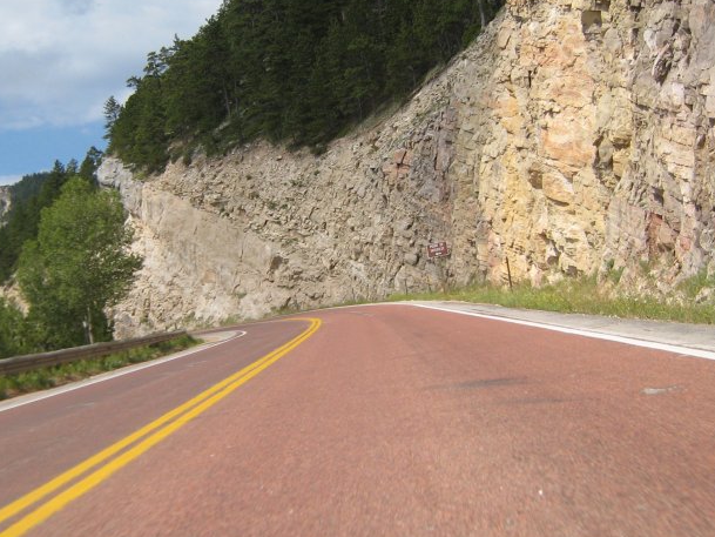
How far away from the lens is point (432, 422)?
6212 mm

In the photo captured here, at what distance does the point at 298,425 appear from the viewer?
6807 millimetres

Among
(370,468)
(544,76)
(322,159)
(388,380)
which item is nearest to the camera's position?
(370,468)

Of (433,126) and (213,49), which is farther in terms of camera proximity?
(213,49)

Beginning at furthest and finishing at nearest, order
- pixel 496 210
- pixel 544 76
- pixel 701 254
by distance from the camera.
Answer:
pixel 496 210, pixel 544 76, pixel 701 254

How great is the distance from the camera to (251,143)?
68.5m

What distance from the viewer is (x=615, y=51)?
1087 inches

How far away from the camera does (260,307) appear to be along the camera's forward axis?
62868mm

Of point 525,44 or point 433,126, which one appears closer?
point 525,44

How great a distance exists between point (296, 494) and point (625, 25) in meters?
26.1

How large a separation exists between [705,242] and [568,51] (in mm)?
16571

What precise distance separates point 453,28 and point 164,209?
30.2 metres

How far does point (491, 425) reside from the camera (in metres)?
5.77

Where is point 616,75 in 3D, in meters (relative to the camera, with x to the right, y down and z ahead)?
(8.72, -6.55, 27.15)

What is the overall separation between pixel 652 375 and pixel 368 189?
49792 mm

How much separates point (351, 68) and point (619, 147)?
123 ft

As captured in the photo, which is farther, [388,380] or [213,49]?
[213,49]

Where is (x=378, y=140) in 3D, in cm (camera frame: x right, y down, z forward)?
(144, -941, 5717)

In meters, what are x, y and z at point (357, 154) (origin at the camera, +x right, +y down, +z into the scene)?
(-0.11, -8.60, 58.60)

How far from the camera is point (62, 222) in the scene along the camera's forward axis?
4667cm

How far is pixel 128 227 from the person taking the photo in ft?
238

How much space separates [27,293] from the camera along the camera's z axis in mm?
48257

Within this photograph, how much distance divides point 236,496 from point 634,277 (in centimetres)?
2040
